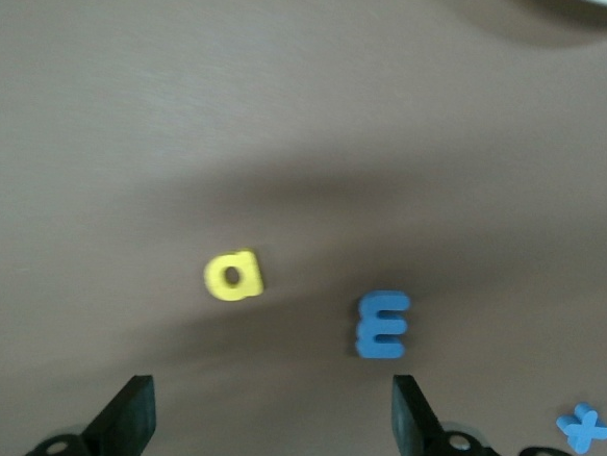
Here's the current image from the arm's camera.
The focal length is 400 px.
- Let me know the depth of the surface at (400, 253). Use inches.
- 8.5 in
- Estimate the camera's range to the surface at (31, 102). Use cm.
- 18.6 cm
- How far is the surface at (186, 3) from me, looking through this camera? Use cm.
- 18.4 cm
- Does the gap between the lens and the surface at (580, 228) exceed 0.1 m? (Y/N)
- Y
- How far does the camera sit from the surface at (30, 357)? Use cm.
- 21.1 cm
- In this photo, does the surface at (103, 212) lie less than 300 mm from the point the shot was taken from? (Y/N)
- Y
